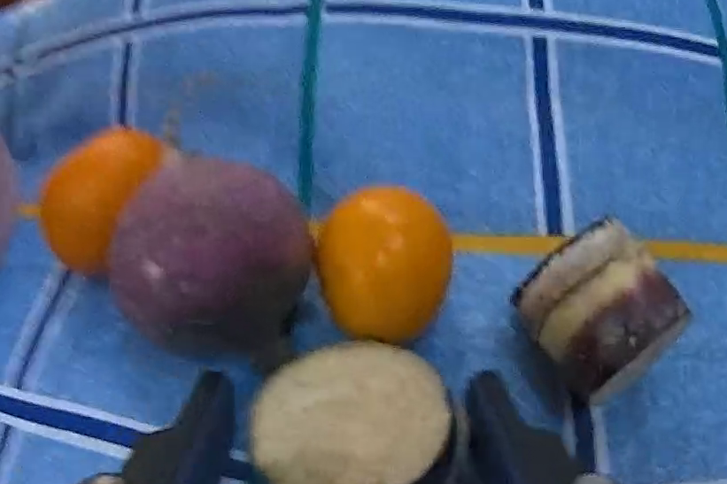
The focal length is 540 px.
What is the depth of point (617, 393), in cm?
12.3
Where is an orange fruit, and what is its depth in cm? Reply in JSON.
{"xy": [385, 243], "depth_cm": 12.9}
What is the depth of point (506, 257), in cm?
15.6
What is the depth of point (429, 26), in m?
0.176
